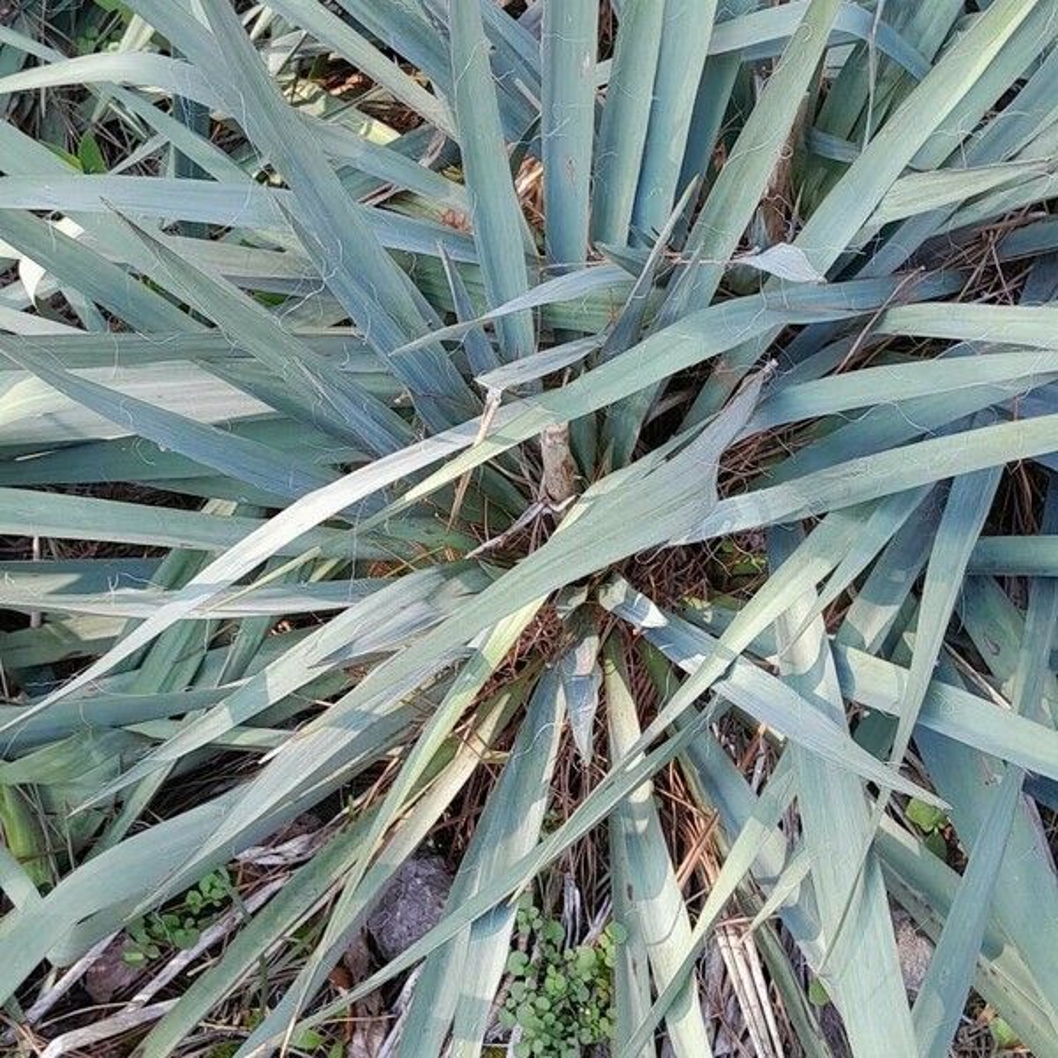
Work out how far the small green weed at x=178, y=921 is from the camera's viewpoint. (Unit: cm)
~111.1 cm.
what is distance of the gray rock at x=409, y=905 to the camera
(Unit: cm)
~111.5 cm.
Estimate how far the point at x=709, y=111 lies from the small green weed at x=178, y=921 in the physical scene. (Unit: cm)
~57.8 cm.
Tell me the distance from the viewpoint to the point at x=558, y=221. (Unit: cm)
~97.0 cm.
